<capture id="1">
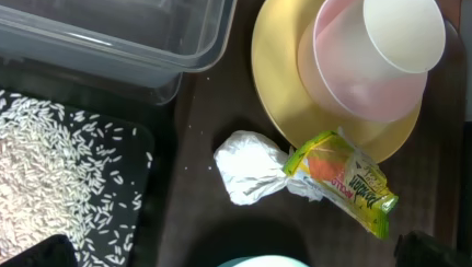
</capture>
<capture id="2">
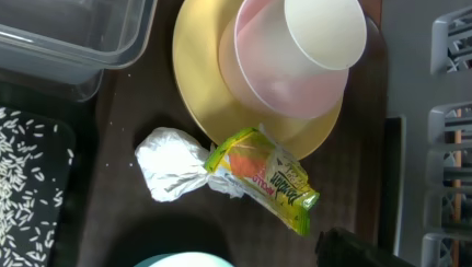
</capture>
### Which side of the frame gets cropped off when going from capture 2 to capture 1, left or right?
right

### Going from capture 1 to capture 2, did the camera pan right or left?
right

